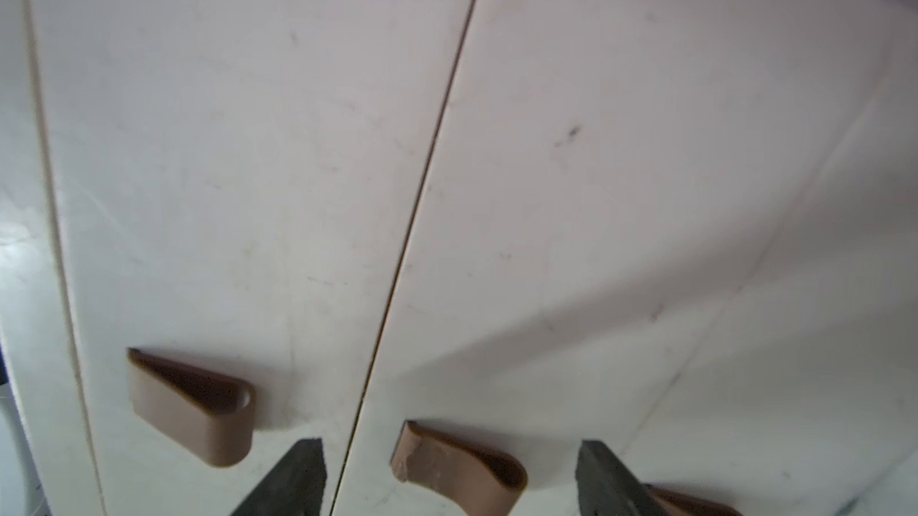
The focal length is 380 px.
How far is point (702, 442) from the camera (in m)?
0.11
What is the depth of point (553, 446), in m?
0.11
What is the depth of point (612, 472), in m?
0.08
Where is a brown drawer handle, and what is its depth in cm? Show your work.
Location: (470, 473)
Edge pixels: (400, 435), (514, 503)
Size in pixels = √((514 - 400)² + (503 - 435)²) = 133 px
Actual size ≈ 3.7 cm
Depth = focal length × actual size / size in pixels = 380 × 3.7 / 133 = 10.6 cm
